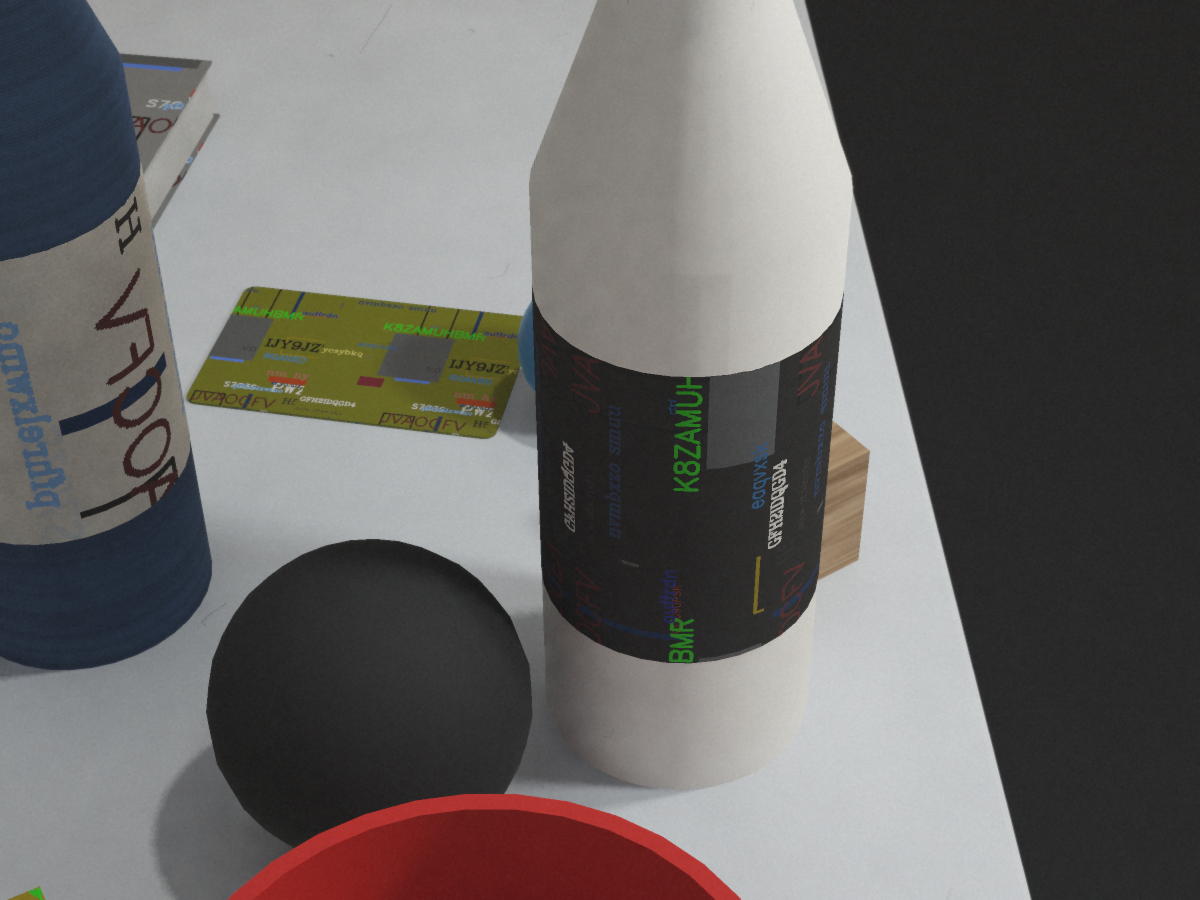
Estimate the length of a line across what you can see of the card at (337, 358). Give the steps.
Real size ~ 8.6 cm
Endpoints: (214, 345), (515, 378)
Size in pixels = sqrt((515 - 214)**2 + (378 - 345)**2) = 303 px
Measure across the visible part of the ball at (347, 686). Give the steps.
Real size ~ 6.4 cm
Endpoints: (208, 722), (520, 642)
Size in pixels = sqrt((520 - 208)**2 + (722 - 642)**2) = 322 px
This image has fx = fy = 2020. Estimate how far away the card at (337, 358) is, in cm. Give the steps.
Depth = focal length * real size / size in pixels = 2020 * 8.6 / 303 = 57.3 cm
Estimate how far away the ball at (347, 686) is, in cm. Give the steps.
Depth = focal length * real size / size in pixels = 2020 * 6.4 / 322 = 40.1 cm
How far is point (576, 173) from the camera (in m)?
0.36
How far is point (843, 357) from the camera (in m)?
0.56
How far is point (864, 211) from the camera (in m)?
1.95
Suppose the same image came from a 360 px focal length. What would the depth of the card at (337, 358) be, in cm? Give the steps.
Depth = focal length * real size / size in pixels = 360 * 8.6 / 303 = 10.2 cm
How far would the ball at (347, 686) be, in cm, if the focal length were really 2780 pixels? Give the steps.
Depth = focal length * real size / size in pixels = 2780 * 6.4 / 322 = 55.3 cm
